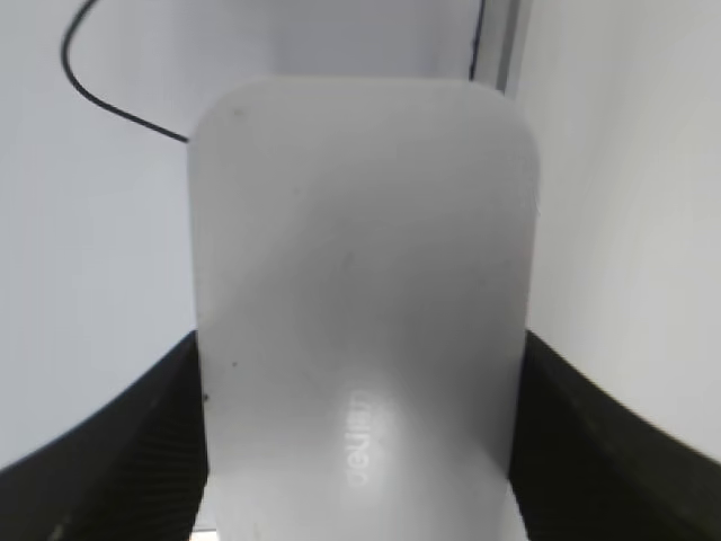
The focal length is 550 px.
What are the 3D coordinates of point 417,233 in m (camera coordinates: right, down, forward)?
(0.010, -0.003, 0.097)

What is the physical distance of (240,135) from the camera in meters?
0.09

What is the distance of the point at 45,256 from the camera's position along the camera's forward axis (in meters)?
0.22

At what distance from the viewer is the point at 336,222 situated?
9.6cm

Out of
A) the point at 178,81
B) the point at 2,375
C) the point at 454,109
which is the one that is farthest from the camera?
the point at 2,375

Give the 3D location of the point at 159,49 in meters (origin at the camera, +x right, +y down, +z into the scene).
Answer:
(-0.074, -0.073, 0.202)

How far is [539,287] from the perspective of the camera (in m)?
0.26

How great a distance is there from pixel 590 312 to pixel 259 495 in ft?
0.67

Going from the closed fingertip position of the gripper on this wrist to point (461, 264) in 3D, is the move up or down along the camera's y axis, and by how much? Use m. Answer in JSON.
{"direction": "up", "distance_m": 0.023}

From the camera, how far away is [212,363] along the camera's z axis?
0.10 m

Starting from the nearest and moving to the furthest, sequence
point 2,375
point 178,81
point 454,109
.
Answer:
1. point 454,109
2. point 178,81
3. point 2,375

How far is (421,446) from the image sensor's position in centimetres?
10.9

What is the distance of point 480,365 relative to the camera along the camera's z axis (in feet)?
0.34

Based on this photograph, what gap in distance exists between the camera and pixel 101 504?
0.07 metres

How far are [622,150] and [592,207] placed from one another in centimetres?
2.7

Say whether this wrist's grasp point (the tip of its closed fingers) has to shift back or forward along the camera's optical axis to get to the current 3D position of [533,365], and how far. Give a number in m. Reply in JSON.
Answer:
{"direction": "back", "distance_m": 0.023}

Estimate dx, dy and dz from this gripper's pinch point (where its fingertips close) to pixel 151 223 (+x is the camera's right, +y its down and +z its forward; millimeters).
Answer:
(-84, -36, 103)

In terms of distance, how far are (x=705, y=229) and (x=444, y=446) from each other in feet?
0.69

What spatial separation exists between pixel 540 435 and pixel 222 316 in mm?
59

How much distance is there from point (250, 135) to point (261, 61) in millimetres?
127

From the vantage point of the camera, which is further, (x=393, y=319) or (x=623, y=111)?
(x=623, y=111)

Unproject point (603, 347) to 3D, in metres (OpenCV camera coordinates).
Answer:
(0.119, 0.048, 0.275)

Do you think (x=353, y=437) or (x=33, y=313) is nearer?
(x=353, y=437)

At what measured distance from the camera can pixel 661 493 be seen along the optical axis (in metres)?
0.06

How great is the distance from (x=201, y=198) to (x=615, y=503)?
0.250 ft

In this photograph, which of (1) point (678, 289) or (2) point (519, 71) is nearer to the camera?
(2) point (519, 71)

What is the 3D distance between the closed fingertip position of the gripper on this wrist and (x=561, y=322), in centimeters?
17.5
